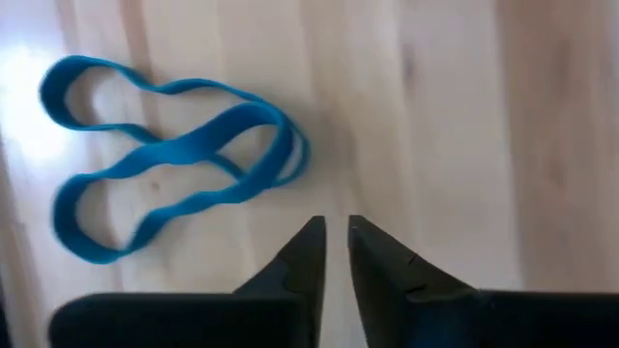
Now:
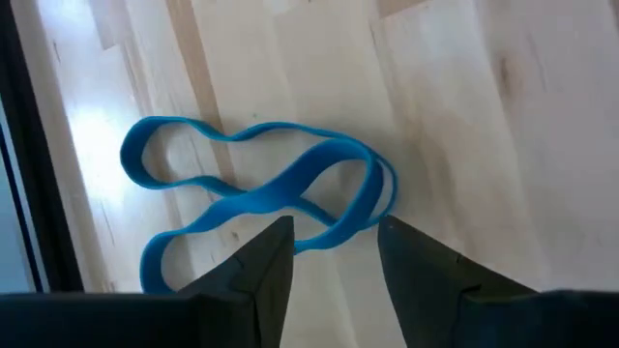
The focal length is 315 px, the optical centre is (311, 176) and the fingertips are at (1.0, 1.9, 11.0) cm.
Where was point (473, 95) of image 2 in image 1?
[382, 81]
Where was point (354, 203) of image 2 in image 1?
[260, 160]
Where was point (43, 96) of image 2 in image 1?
out of view
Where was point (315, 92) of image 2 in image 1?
[244, 56]
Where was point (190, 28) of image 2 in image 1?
out of view
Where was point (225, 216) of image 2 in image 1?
[145, 164]
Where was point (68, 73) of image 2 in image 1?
out of view
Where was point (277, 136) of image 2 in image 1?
[203, 94]
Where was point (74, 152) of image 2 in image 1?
out of view
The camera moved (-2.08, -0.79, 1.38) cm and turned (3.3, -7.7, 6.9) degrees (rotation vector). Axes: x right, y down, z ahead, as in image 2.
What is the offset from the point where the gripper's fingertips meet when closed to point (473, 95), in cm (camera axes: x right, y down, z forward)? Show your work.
Same point in image 1: (382, 81)
Lens distortion: small
Corrected for the turn = (382, 81) rotated by (-3.3, 7.7, -6.9) degrees = (415, 87)
Disparity in x = 415 − 473 = -58 px
Pixels from centre = 415 − 311 = 104 px
Depth = (focal length × move right − pixels from centre × move ahead) ÷ disparity = (315 × (-2.08) − 104 × 1.38) ÷ (-58) = (-655.2 − 143.52) ÷ (-58) = -798.72 ÷ (-58) = 13.8 cm
Right of the camera = (x − centre x) × depth ÷ focal length = (473 − 311) × 13.8 ÷ 315 = 7.1 cm
Down from the camera = (y − centre y) × depth ÷ focal length = (95 − 176) × 13.8 ÷ 315 = -3.5 cm
Offset = (right, down, depth) − fingertips = (7.1, -3.5, 13.8) − (1.0, 1.9, 11.0) = (6.1, -5.4, 2.8) cm
Between the fingers? no
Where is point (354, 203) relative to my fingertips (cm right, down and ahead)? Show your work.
Same point in image 1: (260, 160)
Lens distortion: small
Corrected for the turn = (260, 160) rotated by (-3.3, 7.7, -6.9) degrees = (302, 182)
Disparity in x = 302 − 354 = -52 px
Pixels from centre = 302 − 311 = -9 px
Depth = (focal length × move right − pixels from centre × move ahead) ÷ disparity = (315 × (-2.08) − (-9) × 1.38) ÷ (-52) = (-655.2 − (-12.42)) ÷ (-52) = -642.78 ÷ (-52) = 12.4 cm
Right of the camera = (x − centre x) × depth ÷ focal length = (354 − 311) × 12.4 ÷ 315 = 1.7 cm
Down from the camera = (y − centre y) × depth ÷ focal length = (203 − 176) × 12.4 ÷ 315 = 1.1 cm
Offset = (right, down, depth) − fingertips = (1.7, 1.1, 12.4) − (1.0, 1.9, 11.0) = (0.7, -0.8, 1.4) cm
Between the fingers? no
